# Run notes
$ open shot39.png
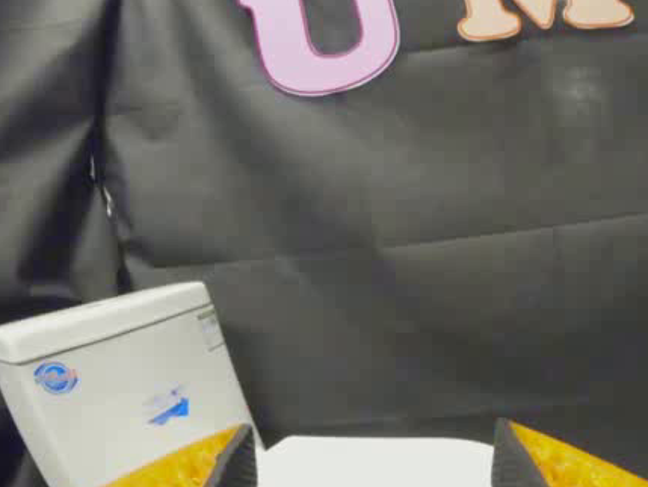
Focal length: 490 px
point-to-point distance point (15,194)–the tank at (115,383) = 17.2 inches
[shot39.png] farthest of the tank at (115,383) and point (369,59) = point (369,59)
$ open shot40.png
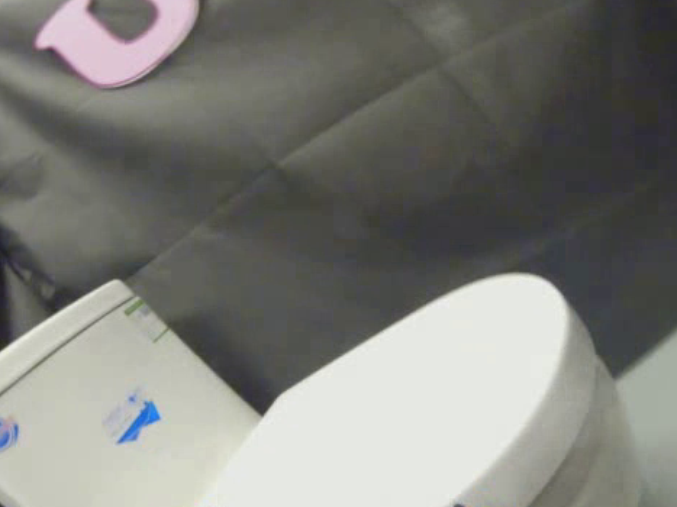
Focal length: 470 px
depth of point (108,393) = 18.9 inches
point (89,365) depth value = 19.2 inches
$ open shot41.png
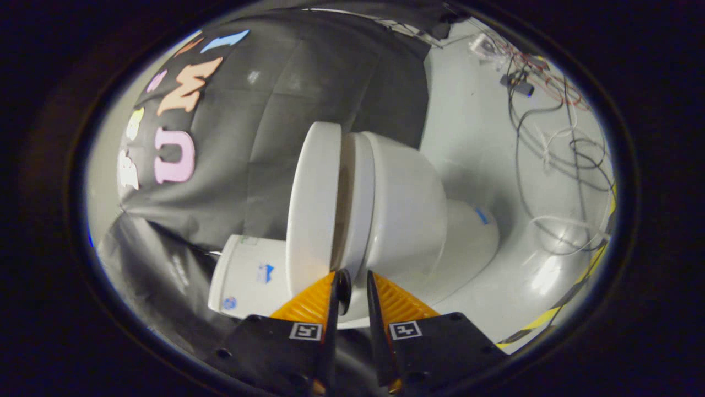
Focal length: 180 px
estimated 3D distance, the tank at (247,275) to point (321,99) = 28.4 inches
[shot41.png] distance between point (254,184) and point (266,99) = 15.9 inches
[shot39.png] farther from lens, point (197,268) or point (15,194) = point (197,268)
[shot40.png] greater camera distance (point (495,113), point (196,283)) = point (196,283)
